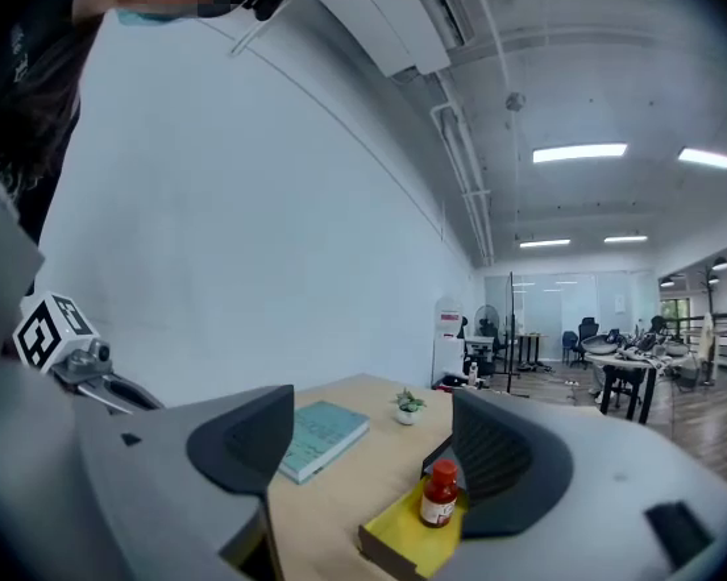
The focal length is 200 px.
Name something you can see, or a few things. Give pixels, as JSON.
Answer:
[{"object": "bottle", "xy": [441, 494]}]

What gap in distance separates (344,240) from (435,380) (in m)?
1.82

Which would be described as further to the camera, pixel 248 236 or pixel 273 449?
pixel 248 236

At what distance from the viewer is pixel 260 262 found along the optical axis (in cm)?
65.9

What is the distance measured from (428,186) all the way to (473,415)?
2749 millimetres

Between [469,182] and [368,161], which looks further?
[469,182]

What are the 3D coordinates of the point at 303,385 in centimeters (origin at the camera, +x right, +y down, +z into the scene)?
(-25.0, 39.1, 75.9)

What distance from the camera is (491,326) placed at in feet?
13.27

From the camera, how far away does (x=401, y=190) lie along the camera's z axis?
1.64 meters

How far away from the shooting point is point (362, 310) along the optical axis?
1118mm

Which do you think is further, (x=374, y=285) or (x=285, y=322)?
(x=374, y=285)

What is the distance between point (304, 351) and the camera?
0.78m

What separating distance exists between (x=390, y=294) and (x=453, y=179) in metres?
2.79

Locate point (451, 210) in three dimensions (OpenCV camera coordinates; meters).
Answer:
(1.545, -1.436, 3.210)

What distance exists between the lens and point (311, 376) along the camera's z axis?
797 mm

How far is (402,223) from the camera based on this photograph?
5.300 ft

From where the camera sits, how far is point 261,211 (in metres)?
0.66

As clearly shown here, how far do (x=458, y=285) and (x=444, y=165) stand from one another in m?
2.04
